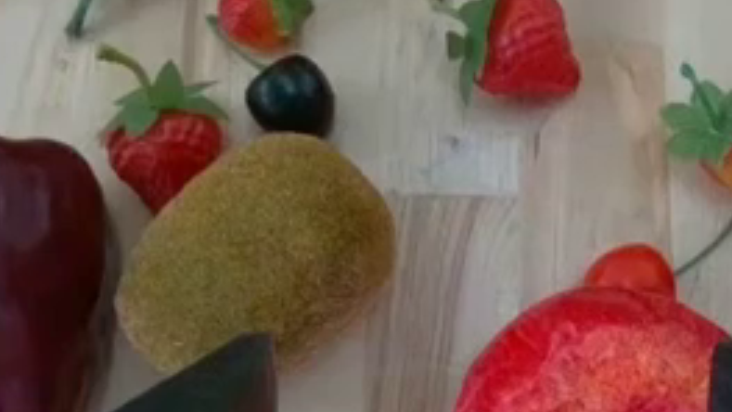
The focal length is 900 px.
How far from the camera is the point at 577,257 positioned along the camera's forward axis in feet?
0.84

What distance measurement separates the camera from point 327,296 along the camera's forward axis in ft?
0.71

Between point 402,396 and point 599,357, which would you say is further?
point 402,396

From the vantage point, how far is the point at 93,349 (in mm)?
246

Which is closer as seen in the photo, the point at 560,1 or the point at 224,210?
the point at 224,210

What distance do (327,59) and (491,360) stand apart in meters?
0.12

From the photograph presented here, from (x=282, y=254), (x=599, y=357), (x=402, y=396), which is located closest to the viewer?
(x=599, y=357)

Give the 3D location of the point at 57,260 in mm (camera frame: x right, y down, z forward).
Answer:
(-75, 13, 224)

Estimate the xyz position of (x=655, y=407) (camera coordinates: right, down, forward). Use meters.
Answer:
(0.059, 0.041, 0.180)

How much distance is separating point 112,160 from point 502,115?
0.11m

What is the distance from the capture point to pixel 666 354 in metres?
0.18

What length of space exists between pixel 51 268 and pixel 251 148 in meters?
0.06

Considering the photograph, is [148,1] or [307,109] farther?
[148,1]

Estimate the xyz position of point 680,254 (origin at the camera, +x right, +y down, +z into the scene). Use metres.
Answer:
(0.090, 0.014, 0.252)

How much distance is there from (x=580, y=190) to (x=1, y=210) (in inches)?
6.07

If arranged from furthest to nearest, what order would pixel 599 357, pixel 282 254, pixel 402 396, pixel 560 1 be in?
pixel 560 1 → pixel 402 396 → pixel 282 254 → pixel 599 357

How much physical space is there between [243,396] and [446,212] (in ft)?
0.57

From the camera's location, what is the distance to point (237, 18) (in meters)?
0.27

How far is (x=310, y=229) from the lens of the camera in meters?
0.21

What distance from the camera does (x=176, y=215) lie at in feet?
0.72

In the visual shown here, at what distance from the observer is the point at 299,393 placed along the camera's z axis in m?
0.26

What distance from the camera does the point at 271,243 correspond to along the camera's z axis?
0.699ft

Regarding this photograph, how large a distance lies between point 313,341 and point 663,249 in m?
0.10
